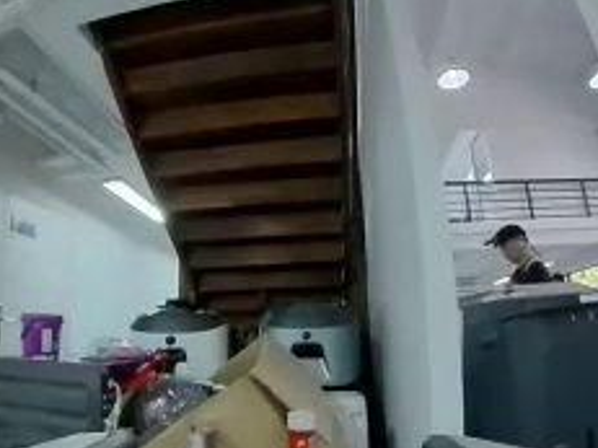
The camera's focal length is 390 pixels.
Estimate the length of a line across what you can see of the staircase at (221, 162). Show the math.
True size ≈ 126.0 cm
Endpoints: (146, 174), (353, 142)
Size in pixels = sqrt((353 - 146)^2 + (174 - 142)^2) = 209 px
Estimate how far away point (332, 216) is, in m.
2.56
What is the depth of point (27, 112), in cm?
211.5
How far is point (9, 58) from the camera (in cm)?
189.7
